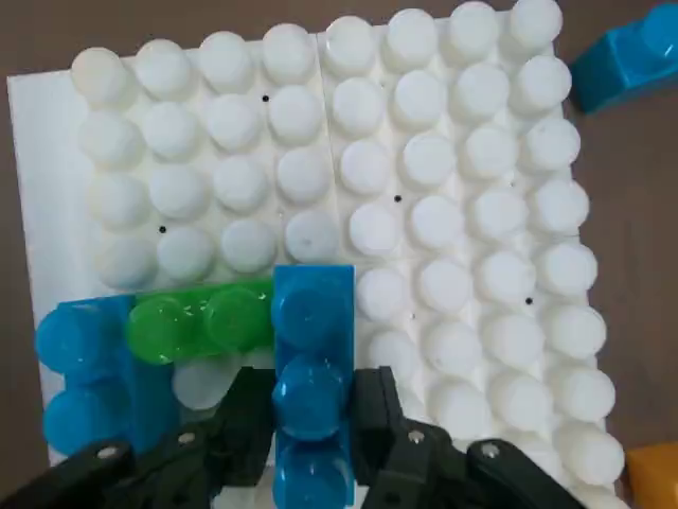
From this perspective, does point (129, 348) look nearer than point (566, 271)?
Yes

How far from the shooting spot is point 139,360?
17.5 cm

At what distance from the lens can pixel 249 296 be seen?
16.3cm

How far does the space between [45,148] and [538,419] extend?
0.296 metres

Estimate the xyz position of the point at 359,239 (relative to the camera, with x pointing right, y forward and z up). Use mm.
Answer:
(8, 201, 10)

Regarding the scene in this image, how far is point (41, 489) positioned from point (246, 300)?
0.294ft

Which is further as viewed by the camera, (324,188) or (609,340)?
(609,340)

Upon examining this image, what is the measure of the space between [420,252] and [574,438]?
120 millimetres

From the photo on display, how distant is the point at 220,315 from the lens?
0.528ft

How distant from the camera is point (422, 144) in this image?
203mm

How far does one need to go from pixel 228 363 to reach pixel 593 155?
238mm

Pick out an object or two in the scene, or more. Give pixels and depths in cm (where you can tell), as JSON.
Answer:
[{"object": "blue block", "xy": [313, 361]}, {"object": "green block", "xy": [199, 319], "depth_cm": 16.8}]

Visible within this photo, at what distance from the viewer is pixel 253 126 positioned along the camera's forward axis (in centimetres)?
20.3

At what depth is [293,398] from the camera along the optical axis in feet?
0.393

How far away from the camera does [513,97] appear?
21.0cm

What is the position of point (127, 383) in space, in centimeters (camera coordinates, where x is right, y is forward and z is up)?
(-8.9, 16.9, -5.2)

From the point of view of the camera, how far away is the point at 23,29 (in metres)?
0.231

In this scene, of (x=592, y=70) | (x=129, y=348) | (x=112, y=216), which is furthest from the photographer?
(x=592, y=70)
